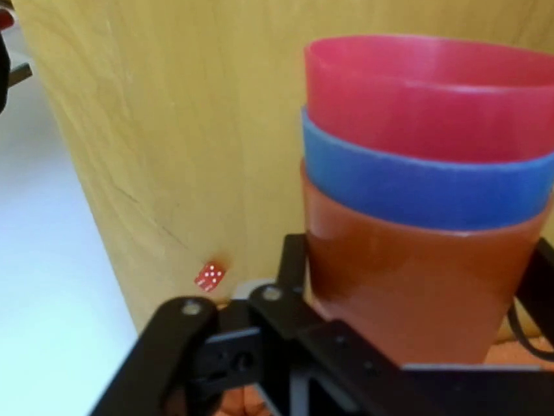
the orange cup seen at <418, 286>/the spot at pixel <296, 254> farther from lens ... The spot at pixel <296, 254>
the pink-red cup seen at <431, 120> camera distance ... 100 mm
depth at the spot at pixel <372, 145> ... 110 mm
